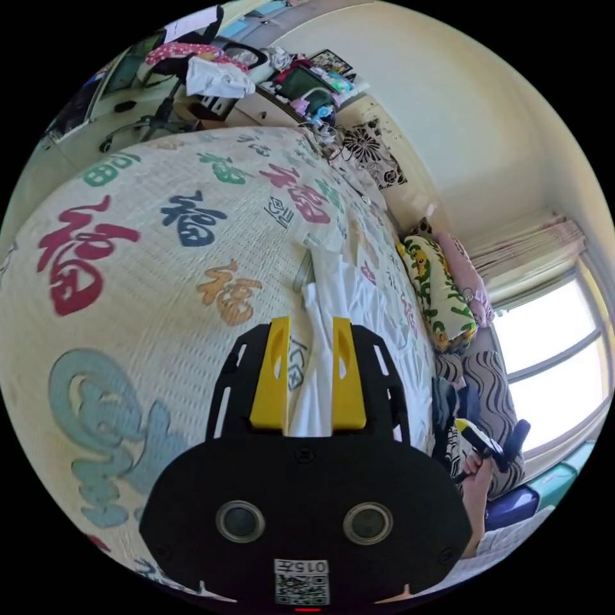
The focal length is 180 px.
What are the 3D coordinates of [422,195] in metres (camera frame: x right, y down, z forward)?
(1.618, -1.703, 1.953)

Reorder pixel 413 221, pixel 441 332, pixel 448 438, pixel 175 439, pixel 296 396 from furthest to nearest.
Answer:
pixel 413 221 → pixel 441 332 → pixel 448 438 → pixel 296 396 → pixel 175 439

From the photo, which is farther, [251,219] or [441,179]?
[441,179]

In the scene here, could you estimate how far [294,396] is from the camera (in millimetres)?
299

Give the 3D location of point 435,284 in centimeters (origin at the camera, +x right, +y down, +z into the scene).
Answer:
(124.1, -29.0, 152.0)

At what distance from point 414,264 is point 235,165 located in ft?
5.801

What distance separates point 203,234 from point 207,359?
0.209 m

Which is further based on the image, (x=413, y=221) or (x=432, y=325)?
(x=413, y=221)

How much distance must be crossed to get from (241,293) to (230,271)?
1.64 inches

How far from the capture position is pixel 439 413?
99.2 cm

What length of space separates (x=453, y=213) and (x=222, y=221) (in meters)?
3.359

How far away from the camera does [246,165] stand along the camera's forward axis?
1.367ft

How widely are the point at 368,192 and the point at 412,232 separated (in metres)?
1.201

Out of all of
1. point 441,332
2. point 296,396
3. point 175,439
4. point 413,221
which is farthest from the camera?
point 413,221

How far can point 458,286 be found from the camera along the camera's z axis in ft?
4.844

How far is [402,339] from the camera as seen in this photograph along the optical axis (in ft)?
2.667

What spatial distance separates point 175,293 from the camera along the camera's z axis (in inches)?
8.10

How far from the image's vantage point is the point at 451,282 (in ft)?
4.948

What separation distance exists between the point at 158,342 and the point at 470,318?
2.000 metres

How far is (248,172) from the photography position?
410 millimetres

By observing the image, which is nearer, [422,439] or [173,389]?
[173,389]

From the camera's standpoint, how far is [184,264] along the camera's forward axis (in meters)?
0.225

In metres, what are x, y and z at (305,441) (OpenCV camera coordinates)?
(-0.002, 0.042, 0.050)
